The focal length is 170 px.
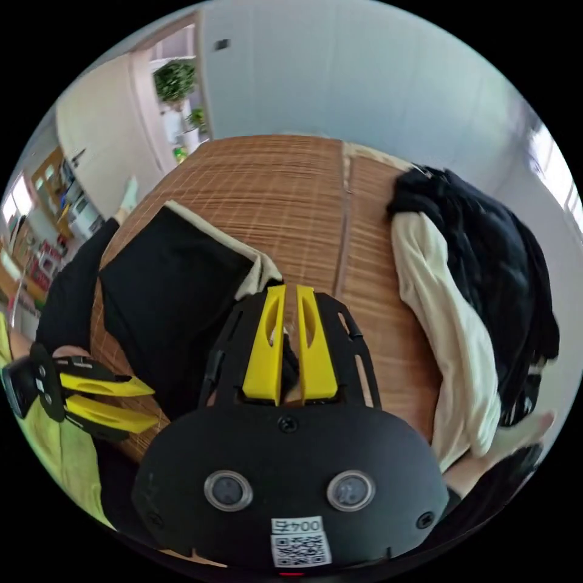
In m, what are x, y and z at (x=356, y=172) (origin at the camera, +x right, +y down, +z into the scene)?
(0.225, -0.453, 0.494)

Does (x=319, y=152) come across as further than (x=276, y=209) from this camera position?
Yes

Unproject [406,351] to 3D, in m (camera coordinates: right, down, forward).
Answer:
(0.197, 0.095, 0.250)

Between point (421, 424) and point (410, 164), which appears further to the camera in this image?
point (410, 164)

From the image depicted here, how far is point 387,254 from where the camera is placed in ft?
1.096

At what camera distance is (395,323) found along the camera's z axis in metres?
0.271

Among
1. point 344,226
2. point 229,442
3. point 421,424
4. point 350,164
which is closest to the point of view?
point 229,442

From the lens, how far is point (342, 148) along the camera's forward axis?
1.911ft

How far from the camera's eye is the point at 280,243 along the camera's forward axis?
0.341 m

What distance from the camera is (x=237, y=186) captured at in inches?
17.41

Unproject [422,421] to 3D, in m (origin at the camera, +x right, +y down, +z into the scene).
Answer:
(0.226, 0.218, 0.197)

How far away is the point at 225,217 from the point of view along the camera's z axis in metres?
0.381

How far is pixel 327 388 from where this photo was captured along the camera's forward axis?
0.201 ft

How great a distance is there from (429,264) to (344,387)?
0.314 meters

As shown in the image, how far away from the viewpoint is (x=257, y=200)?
407 millimetres

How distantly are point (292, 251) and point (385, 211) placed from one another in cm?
31.0

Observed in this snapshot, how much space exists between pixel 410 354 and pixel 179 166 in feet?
3.581

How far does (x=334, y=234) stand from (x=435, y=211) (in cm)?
25.9

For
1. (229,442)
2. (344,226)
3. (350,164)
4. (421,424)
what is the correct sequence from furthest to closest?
(350,164)
(344,226)
(421,424)
(229,442)

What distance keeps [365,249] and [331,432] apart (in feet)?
1.176

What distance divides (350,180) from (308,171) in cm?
14.1

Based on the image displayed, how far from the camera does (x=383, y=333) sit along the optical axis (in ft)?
0.869

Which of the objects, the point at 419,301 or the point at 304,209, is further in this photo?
the point at 304,209
